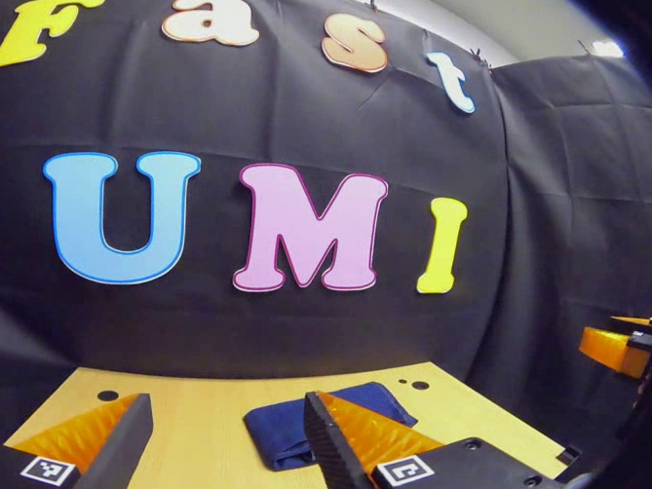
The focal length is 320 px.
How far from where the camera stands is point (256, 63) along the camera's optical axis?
0.612 m

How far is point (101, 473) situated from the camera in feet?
0.169

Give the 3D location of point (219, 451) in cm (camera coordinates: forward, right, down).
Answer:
(46.1, -17.1, 46.4)

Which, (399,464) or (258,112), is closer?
(399,464)

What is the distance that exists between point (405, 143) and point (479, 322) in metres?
0.680

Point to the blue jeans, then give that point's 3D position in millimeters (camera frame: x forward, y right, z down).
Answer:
(289, 426), at (522, -43, 406)

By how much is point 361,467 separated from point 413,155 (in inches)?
31.24

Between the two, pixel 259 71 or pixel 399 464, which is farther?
pixel 259 71

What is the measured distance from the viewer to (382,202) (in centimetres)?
74.3

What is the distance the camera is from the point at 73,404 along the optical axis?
44.6cm

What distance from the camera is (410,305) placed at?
0.824 metres

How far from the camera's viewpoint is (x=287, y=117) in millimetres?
650

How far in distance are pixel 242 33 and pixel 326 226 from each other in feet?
1.928

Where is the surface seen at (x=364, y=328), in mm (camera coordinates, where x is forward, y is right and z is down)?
(792, 112, 245)

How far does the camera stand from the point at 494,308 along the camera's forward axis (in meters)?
0.955

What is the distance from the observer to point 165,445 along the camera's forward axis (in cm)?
43.3

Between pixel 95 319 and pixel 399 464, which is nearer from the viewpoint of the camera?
pixel 399 464

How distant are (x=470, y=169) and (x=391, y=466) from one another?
0.928m
